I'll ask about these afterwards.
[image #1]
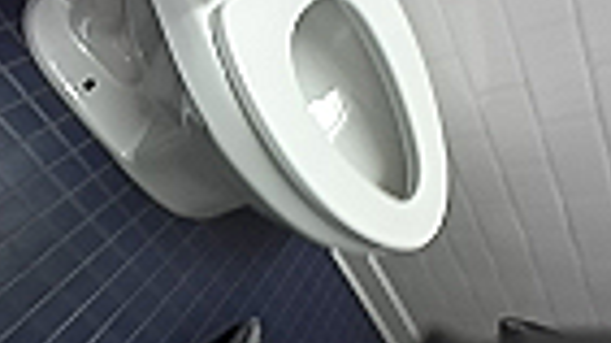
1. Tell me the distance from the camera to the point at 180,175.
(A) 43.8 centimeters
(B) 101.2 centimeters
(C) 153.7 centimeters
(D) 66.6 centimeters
(D) 66.6 centimeters
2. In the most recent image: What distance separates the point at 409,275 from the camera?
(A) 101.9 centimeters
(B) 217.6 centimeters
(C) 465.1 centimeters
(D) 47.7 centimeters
(A) 101.9 centimeters
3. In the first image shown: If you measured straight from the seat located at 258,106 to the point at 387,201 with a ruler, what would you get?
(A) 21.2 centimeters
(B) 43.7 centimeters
(A) 21.2 centimeters
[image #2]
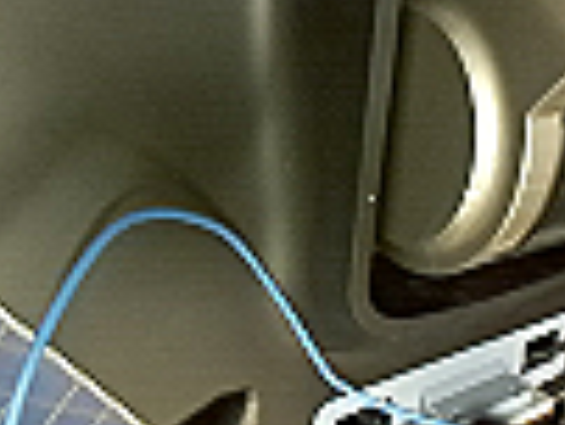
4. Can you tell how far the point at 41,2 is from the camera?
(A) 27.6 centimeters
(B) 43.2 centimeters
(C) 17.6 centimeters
(C) 17.6 centimeters
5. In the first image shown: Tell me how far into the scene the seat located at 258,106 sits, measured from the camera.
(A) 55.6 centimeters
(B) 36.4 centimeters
(B) 36.4 centimeters
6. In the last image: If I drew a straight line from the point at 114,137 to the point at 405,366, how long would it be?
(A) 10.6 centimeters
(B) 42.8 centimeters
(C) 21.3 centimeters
(C) 21.3 centimeters
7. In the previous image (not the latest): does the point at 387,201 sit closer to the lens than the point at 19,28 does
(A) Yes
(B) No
(A) Yes
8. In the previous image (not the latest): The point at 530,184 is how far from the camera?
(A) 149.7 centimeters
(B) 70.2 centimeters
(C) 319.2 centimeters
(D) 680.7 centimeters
(B) 70.2 centimeters
